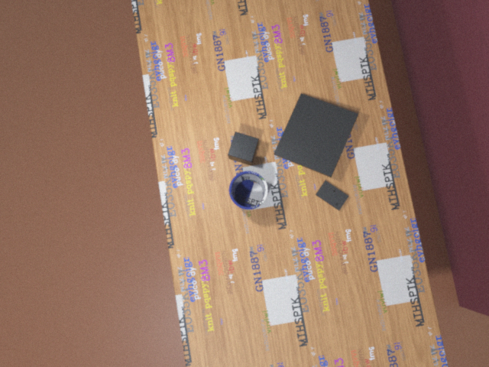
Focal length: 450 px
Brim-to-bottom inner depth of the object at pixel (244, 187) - 8.2 centimetres
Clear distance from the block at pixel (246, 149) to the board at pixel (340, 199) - 16.3 centimetres
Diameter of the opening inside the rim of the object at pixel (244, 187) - 7.4 centimetres
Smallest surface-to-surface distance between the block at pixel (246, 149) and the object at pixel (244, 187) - 2.5 centimetres
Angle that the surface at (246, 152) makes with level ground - 0°
